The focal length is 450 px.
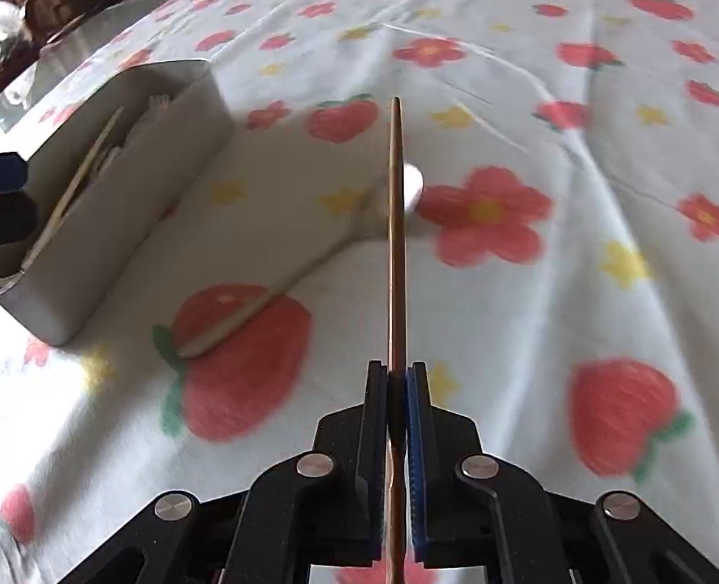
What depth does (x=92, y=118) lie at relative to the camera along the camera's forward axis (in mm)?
298

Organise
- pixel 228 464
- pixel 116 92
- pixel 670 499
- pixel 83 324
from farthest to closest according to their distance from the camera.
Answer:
pixel 116 92, pixel 83 324, pixel 228 464, pixel 670 499

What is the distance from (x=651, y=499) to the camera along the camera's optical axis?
0.125m

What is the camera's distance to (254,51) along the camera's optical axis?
38.3 centimetres

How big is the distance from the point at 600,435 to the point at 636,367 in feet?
0.109

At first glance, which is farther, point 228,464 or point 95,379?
point 95,379

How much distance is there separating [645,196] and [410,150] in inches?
5.31

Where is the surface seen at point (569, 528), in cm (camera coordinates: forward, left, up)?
(6.8, -3.7, -4.4)

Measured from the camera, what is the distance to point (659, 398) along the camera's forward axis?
0.475ft

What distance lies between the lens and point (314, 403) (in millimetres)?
177

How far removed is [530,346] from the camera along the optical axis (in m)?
0.171

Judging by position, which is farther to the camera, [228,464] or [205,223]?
[205,223]

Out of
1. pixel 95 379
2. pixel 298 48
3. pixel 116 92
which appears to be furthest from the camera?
pixel 298 48

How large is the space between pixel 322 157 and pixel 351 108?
2.06 inches

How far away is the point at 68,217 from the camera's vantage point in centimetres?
20.0

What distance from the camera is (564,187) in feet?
0.699

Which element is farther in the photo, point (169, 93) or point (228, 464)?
point (169, 93)

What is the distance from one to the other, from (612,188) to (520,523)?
0.656 ft

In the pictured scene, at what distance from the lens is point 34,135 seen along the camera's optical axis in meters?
0.423

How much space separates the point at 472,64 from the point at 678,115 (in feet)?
0.506

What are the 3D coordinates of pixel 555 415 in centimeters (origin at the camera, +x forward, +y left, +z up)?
(15.3, -7.2, -4.7)

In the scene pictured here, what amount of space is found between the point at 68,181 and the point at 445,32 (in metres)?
0.332

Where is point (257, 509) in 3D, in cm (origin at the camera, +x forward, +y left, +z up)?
(7.0, 1.8, -3.7)
